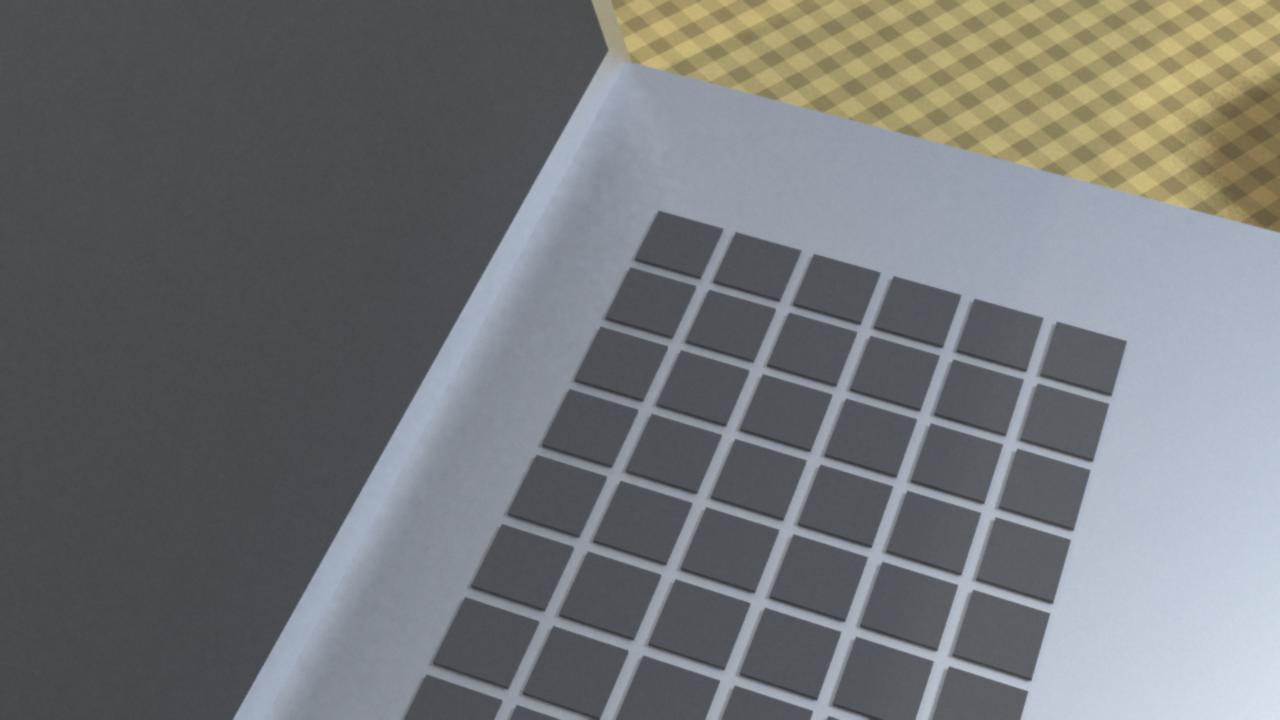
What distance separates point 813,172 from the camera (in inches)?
19.11

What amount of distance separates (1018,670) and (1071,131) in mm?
168

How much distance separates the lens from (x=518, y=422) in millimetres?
436

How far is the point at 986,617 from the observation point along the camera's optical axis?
0.406 metres

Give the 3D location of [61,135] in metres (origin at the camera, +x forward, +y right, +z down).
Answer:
(0.326, -0.093, -0.036)

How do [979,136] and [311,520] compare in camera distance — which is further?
[979,136]

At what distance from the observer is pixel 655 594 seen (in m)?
0.409

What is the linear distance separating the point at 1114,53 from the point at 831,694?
0.217 m

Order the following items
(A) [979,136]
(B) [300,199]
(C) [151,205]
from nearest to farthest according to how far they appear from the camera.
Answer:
1. (C) [151,205]
2. (B) [300,199]
3. (A) [979,136]

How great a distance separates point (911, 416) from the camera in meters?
0.439

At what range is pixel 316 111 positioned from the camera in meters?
0.389

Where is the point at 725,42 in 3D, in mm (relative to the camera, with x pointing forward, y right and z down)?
(532, 22, -83)

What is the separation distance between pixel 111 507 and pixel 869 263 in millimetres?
194

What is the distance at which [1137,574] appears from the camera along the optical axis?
0.414 m

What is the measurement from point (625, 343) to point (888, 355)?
0.191 ft

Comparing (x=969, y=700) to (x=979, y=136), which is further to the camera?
(x=979, y=136)

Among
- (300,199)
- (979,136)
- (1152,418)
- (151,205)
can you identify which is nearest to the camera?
(151,205)

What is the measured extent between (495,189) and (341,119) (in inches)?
2.48

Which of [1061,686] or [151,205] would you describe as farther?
[1061,686]

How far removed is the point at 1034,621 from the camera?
0.406m

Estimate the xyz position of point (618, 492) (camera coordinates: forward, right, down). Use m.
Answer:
(0.424, -0.004, 0.028)

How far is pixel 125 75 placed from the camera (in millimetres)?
339

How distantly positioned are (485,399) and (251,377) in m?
0.074
